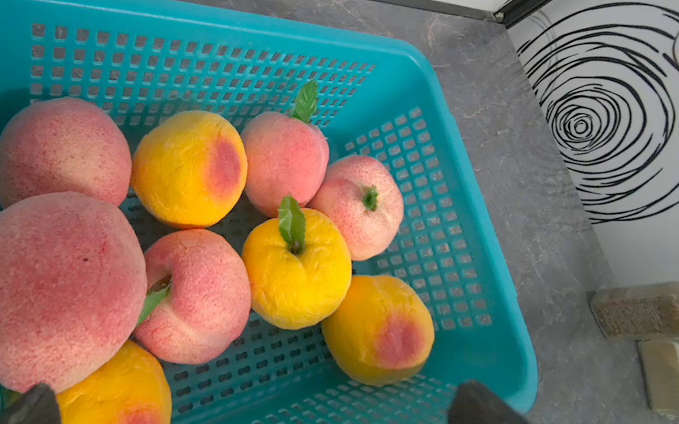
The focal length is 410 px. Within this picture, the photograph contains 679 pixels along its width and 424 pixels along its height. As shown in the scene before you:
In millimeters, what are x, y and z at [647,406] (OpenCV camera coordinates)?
(383, 228, 657)

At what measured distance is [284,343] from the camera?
0.325 m

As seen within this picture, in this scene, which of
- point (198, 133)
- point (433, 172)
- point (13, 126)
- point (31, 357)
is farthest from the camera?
point (433, 172)

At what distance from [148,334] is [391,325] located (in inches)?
6.36

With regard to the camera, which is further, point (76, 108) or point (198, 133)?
point (198, 133)

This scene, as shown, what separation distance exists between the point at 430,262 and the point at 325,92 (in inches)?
6.16

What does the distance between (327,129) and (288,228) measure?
6.14 inches

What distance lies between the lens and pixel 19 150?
178 millimetres

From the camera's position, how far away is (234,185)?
10.11 inches

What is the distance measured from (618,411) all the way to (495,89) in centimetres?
41.0

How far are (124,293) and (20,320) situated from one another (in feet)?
0.125

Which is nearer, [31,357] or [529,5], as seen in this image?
[31,357]

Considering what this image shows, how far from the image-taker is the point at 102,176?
19.7 cm

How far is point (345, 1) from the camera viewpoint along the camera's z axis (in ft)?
1.624

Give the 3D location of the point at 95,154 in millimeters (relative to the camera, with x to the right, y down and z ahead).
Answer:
(-127, -27, 194)

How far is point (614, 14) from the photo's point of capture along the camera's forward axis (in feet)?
2.318

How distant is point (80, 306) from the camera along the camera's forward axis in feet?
0.473

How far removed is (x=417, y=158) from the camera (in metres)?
0.369

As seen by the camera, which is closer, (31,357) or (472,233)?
(31,357)

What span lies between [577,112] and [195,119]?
0.707 m

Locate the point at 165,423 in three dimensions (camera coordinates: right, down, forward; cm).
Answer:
(-8.8, 9.9, 20.4)

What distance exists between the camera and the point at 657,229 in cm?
72.4

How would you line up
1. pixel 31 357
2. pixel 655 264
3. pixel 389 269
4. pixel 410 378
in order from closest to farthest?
pixel 31 357, pixel 410 378, pixel 389 269, pixel 655 264
